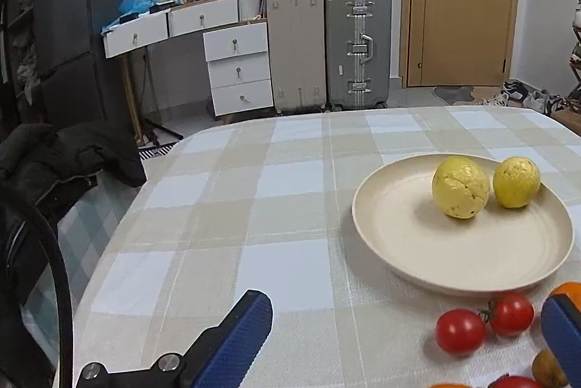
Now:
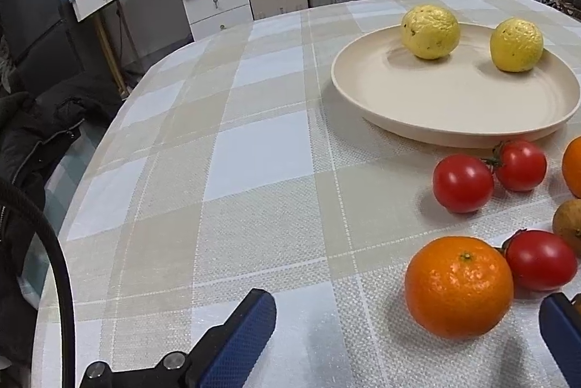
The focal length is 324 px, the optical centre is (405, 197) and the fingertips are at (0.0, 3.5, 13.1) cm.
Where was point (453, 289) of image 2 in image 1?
out of view
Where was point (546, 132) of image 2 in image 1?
[536, 282]
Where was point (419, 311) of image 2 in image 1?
out of view
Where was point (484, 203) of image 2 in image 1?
[478, 348]
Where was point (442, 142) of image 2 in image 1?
[445, 291]
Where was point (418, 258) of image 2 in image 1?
out of view
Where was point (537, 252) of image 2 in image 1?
out of view
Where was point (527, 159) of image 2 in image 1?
[516, 312]
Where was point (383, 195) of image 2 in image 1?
[393, 335]
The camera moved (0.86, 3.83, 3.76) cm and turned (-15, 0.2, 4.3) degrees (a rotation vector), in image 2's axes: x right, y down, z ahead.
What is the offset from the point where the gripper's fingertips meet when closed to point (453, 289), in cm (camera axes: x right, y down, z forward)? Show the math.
In image 1: out of view, so can't triangulate
Depth ≈ 10.9 cm
Right of the camera = (x - centre x) · depth / focal length = (453 - 405) · 10.9 / 324 = 1.6 cm
Down from the camera = (y - centre y) · depth / focal length = (289 - 197) · 10.9 / 324 = 3.1 cm
From the fingertips = (right, down, depth) - fingertips = (1.6, 3.1, 10.9) - (0.0, 3.5, 13.1) = (1.6, -0.4, -2.2) cm
Between the fingers? yes
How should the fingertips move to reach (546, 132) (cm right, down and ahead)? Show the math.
In image 1: (536, 282)
Lens distortion: too large to triangulate
Depth ≈ 19.0 cm
Right of the camera ≈ 9.0 cm
Down from the camera ≈ -4.2 cm
From the fingertips = (right, down, depth) - fingertips = (9.0, -4.2, 19.0) - (0.0, 3.5, 13.1) = (9.0, -7.7, 5.9) cm
Between the fingers? no
